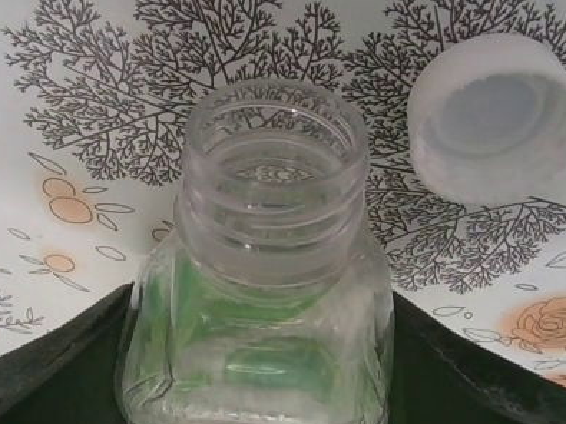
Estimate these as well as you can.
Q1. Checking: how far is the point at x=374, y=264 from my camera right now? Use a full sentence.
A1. The z-distance from the camera to the point at x=374, y=264 is 0.126 m.

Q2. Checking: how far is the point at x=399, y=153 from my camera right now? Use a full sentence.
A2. The z-distance from the camera to the point at x=399, y=153 is 0.125 m.

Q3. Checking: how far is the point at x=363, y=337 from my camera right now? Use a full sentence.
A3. The z-distance from the camera to the point at x=363, y=337 is 0.119 m.

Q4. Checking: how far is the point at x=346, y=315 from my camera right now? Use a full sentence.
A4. The z-distance from the camera to the point at x=346, y=315 is 0.116 m.

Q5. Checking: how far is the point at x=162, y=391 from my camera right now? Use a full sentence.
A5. The z-distance from the camera to the point at x=162, y=391 is 0.113 m.

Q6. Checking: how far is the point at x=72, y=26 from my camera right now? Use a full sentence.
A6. The z-distance from the camera to the point at x=72, y=26 is 0.108 m.

